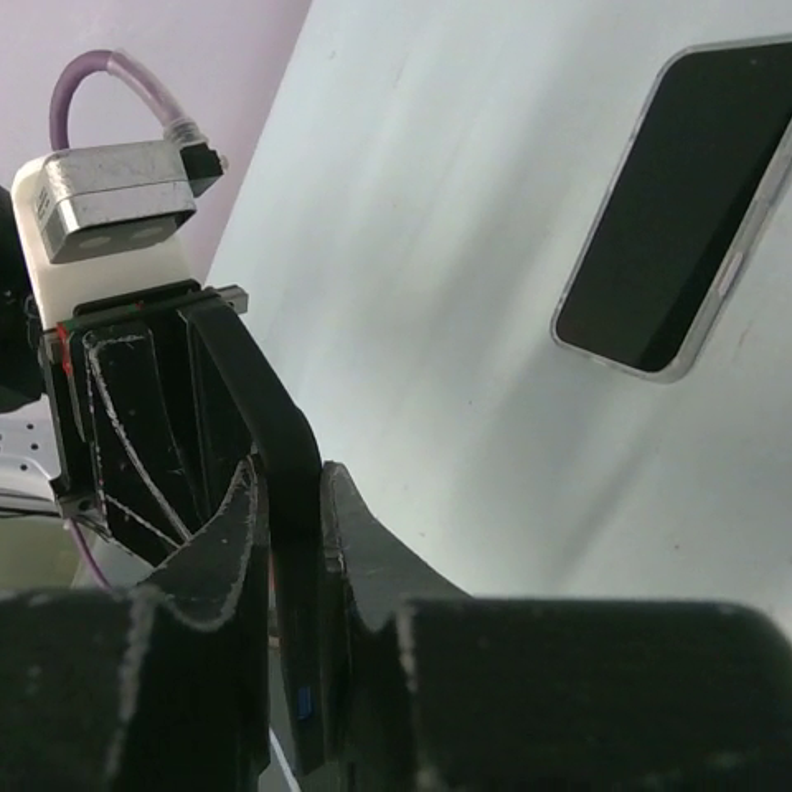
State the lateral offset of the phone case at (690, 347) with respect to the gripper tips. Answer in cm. 16.5 centimetres right
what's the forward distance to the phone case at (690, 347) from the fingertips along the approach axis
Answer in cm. 10.8 centimetres
